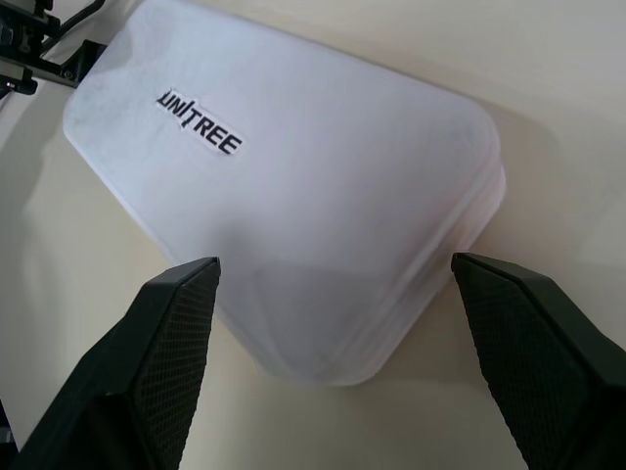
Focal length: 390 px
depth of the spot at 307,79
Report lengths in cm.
12.4 centimeters
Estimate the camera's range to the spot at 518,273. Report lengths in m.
0.076 meters
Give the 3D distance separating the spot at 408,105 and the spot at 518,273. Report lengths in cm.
5.2 centimeters
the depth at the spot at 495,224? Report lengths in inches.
4.2 inches
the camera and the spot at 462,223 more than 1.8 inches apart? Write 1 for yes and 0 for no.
1
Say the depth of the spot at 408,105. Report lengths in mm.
102 millimeters
